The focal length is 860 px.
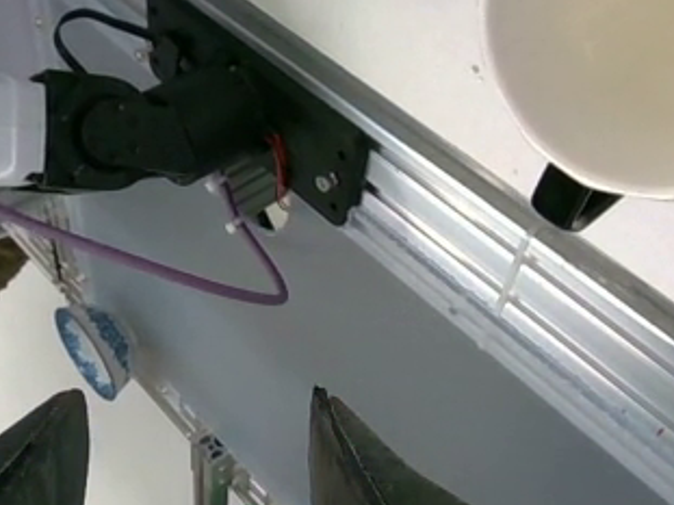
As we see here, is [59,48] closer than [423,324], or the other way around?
[423,324]

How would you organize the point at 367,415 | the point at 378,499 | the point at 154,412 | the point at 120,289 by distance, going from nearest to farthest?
the point at 378,499, the point at 367,415, the point at 120,289, the point at 154,412

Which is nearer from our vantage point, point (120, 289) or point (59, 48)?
point (59, 48)

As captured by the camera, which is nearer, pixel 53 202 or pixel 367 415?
pixel 367 415

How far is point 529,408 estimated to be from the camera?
0.48 meters

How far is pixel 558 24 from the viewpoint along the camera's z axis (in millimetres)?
242

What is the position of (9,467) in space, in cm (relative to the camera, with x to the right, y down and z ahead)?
(-4.0, 2.6, 9.9)

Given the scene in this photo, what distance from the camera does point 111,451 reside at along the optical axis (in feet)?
4.20

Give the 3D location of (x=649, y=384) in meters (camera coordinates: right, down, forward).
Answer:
(0.143, 0.062, 0.412)

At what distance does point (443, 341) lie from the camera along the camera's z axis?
1.686 ft

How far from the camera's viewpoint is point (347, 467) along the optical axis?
10.5 cm

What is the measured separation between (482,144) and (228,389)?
45.6 centimetres

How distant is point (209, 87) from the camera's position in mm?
496

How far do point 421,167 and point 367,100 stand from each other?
52 millimetres

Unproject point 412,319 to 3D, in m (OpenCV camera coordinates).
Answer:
(0.045, 0.041, 0.526)

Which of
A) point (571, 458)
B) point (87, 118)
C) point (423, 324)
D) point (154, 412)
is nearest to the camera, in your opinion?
point (87, 118)

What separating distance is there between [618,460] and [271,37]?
300 millimetres

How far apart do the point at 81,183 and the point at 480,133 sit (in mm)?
207

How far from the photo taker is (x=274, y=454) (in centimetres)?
79.5

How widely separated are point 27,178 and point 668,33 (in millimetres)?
312

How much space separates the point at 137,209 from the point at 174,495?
1.739ft

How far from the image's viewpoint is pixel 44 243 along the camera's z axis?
41.11 inches

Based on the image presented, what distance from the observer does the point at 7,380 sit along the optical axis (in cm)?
212.7
